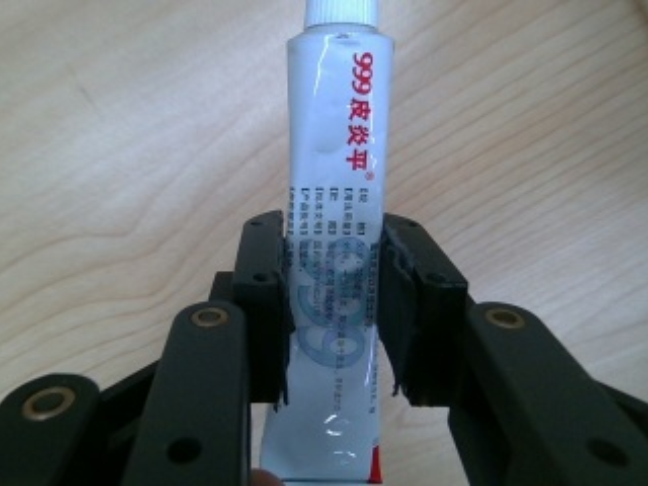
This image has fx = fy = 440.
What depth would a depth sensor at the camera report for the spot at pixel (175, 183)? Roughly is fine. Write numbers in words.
sixteen centimetres
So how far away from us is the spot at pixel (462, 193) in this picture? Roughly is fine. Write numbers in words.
sixteen centimetres
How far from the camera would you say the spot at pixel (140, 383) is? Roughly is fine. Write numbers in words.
seven centimetres
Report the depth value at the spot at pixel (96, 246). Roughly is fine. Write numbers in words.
sixteen centimetres
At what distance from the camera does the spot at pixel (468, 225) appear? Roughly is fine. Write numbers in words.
sixteen centimetres
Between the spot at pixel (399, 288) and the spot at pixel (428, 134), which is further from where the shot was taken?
the spot at pixel (428, 134)
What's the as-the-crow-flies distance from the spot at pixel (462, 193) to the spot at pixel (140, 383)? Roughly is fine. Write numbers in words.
thirteen centimetres
